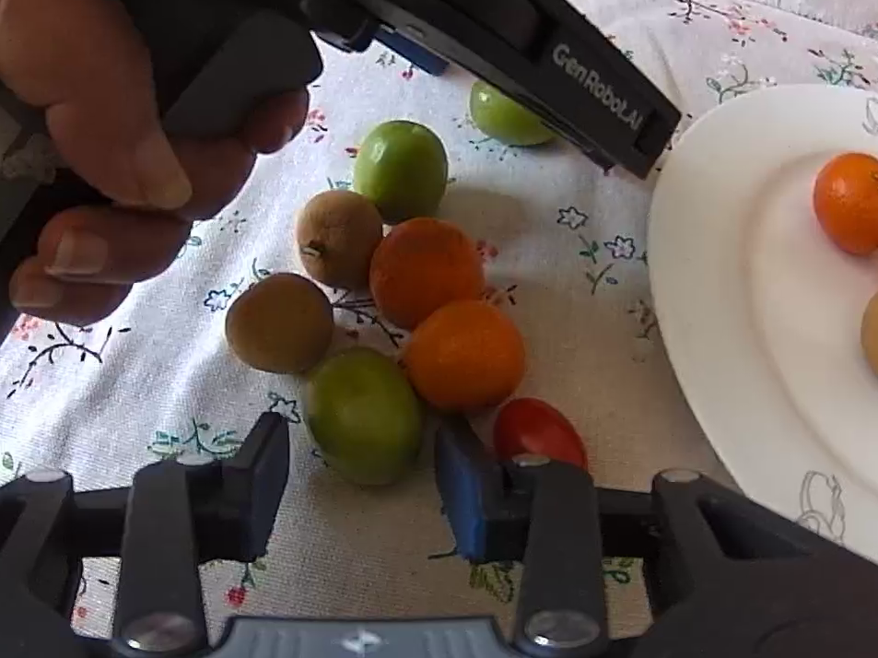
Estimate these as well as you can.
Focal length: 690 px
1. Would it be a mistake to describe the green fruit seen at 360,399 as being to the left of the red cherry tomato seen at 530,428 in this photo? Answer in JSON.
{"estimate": "no"}
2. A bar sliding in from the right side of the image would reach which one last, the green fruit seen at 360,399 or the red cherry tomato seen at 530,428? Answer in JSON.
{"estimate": "the green fruit"}
